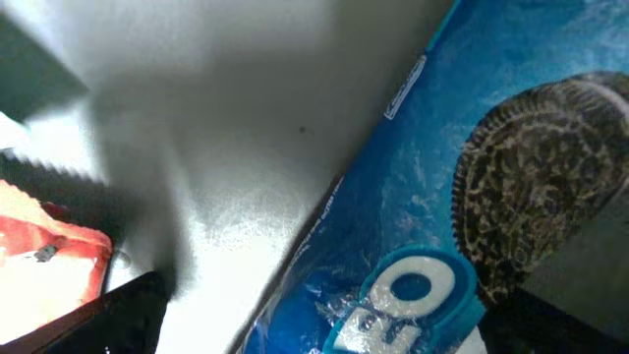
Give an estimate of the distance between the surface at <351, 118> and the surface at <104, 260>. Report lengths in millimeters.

~77 mm

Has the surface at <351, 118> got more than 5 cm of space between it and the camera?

Yes.

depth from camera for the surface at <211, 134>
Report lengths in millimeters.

About 80 mm.

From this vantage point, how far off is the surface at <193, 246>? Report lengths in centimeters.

It's 9 cm away.

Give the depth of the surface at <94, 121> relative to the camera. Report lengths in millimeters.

About 79 mm.

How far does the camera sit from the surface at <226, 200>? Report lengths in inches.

Its depth is about 3 in.

